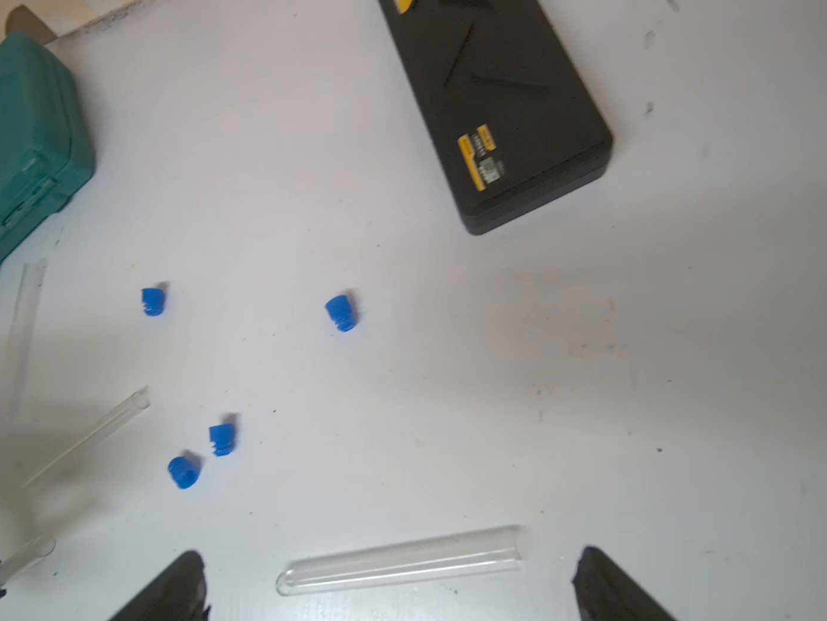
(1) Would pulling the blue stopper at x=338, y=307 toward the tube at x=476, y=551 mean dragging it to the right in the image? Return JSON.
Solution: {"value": "yes"}
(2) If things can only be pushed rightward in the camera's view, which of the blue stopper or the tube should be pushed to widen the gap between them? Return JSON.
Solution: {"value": "the tube"}
